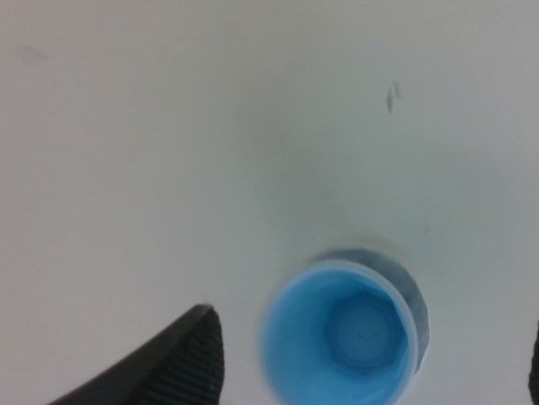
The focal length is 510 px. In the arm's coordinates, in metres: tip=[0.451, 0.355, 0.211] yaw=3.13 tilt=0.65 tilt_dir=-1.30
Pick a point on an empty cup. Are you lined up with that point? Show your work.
Empty cup: at (341, 349)
Where the gripper would land, going straight down: (427, 351)
Offset right in the picture ≈ -0.047 m
Offset up in the picture ≈ -0.001 m
Picture right, in the arm's axes = (cos(yaw), sin(yaw)) = (cos(3.13), sin(3.13)) = (-1.000, 0.012)
Picture up, in the arm's axes = (-sin(yaw), cos(yaw)) = (-0.012, -1.000)
Move = offset right × picture right + offset up × picture up = -0.047 × (-1.000, 0.012) + (-0.001) × (-0.012, -1.000) = (0.047, 0.000) m
New position = tip + move = (0.451, 0.355) + (0.047, 0.000) = (0.498, 0.355) m
Distance to move = √(0.047² + 0.000²) = 0.047 m
Lined up (within 0.02 m)? 0.047 ≥ 0.02, so no
